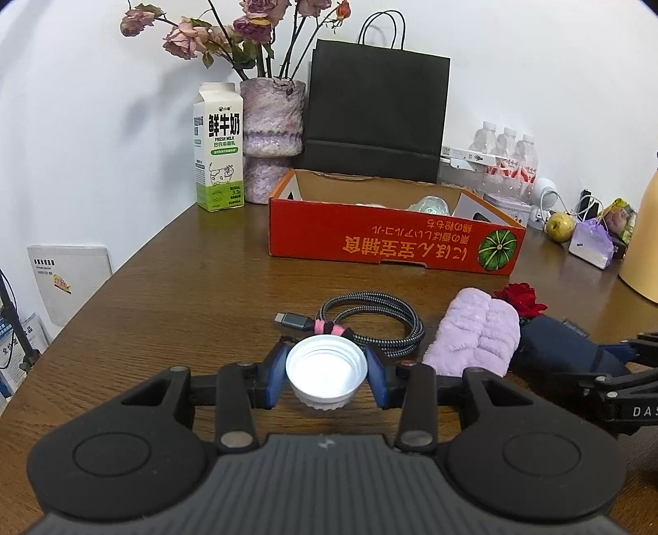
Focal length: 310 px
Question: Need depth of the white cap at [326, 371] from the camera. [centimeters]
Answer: 13.8

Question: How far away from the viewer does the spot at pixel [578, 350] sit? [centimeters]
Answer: 18.3

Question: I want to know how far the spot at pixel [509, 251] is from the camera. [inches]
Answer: 13.8

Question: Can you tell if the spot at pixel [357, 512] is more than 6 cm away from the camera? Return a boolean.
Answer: false

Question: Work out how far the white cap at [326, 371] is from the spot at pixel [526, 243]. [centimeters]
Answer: 55.0

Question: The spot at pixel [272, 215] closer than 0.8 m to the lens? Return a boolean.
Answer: true

